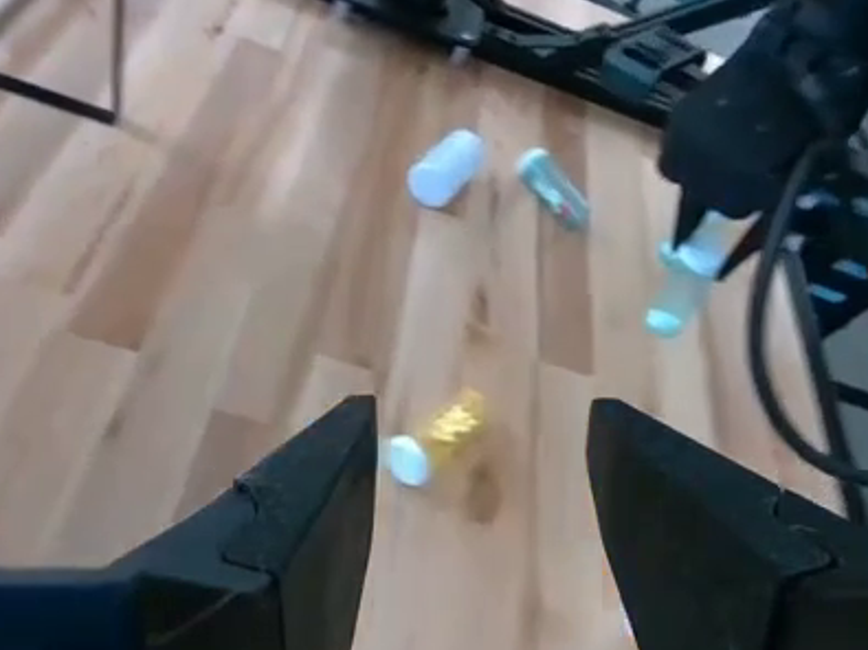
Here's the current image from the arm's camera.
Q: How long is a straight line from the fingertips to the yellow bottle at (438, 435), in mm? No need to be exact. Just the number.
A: 285
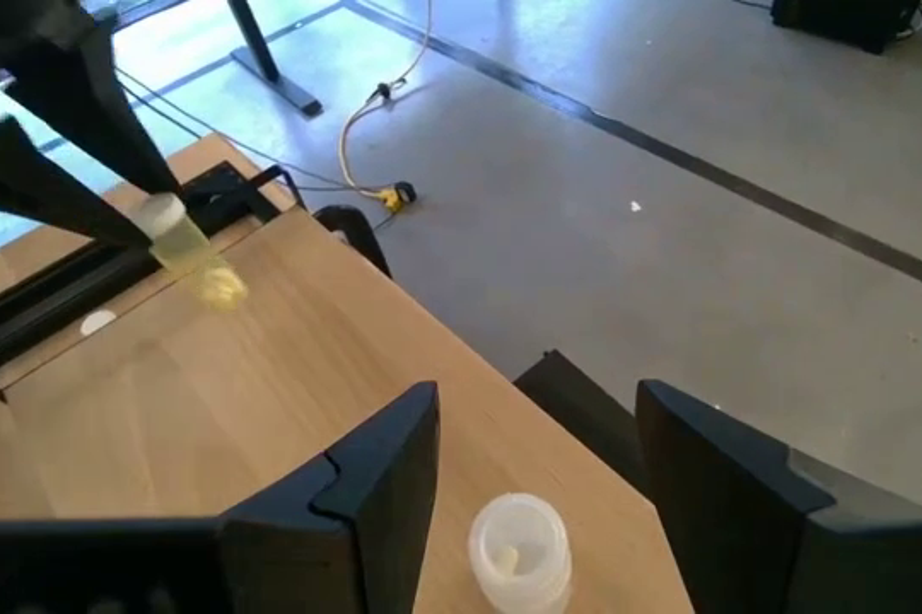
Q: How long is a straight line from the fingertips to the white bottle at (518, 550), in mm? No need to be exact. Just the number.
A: 87
